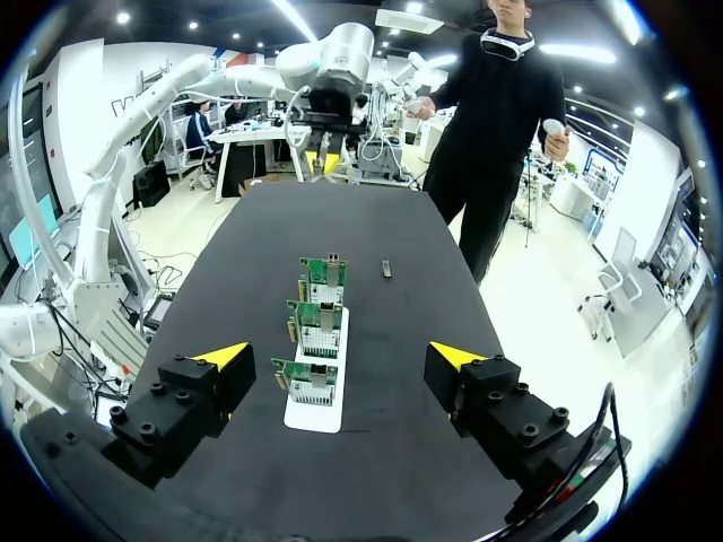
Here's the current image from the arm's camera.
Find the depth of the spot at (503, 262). About 1.806 m.
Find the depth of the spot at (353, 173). About 2.582 m.
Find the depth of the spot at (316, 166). About 0.346 m.
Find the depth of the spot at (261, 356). About 0.355 m.
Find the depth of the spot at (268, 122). About 2.049 m.
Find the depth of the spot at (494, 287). About 1.576 m.
